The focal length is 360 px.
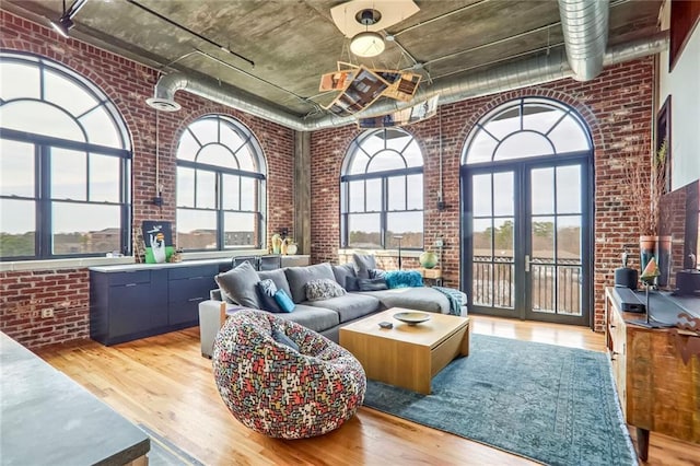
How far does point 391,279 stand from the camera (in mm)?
5121

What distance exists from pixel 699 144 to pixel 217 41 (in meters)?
4.66

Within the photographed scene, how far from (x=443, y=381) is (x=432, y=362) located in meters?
0.25

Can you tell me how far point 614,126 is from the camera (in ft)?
15.0

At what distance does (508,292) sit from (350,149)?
3.76 metres

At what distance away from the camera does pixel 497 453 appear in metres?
2.08

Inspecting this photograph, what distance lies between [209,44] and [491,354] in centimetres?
478

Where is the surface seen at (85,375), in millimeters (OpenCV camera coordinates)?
(-2332, 1260, 3168)

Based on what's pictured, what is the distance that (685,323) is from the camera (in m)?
1.97

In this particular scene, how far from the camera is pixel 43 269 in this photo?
3.97 metres

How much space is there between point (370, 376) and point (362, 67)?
2681 millimetres

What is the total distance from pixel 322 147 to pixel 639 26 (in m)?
5.00

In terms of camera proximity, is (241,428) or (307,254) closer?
(241,428)

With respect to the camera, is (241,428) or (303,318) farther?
(303,318)

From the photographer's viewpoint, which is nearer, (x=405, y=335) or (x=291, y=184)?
(x=405, y=335)

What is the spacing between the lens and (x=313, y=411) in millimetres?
2105

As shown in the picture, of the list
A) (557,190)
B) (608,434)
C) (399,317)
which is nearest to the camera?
(608,434)

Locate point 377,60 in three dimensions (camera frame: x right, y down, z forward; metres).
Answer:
(0.37, -2.29, 4.78)

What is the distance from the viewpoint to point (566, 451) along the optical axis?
209cm

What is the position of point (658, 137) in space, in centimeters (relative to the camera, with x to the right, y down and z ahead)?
(345, -107, 401)

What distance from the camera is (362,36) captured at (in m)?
3.20

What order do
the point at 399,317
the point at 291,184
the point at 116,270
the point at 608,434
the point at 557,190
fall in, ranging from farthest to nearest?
1. the point at 291,184
2. the point at 557,190
3. the point at 116,270
4. the point at 399,317
5. the point at 608,434

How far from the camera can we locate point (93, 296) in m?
4.27
